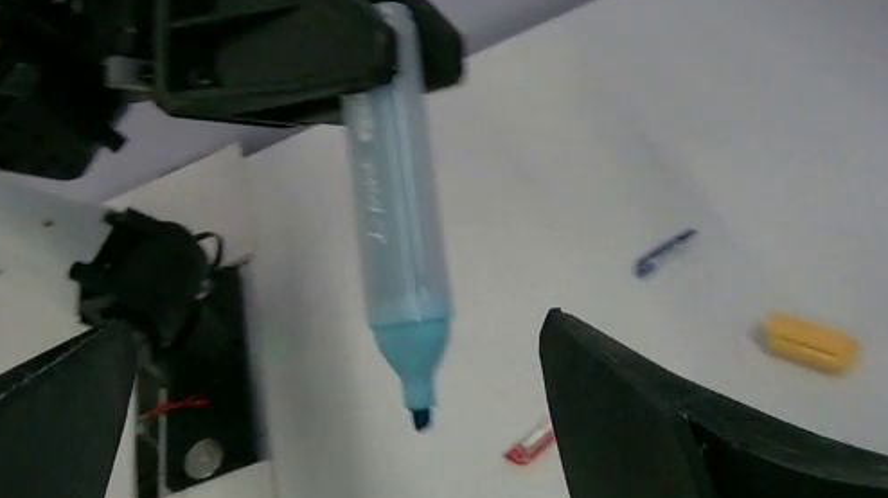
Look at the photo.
> How far would my fingertips travel in a straight line to get to the teal marker at (390,159) in centimetres? Reply in plain English.
My estimate: 4.5 centimeters.
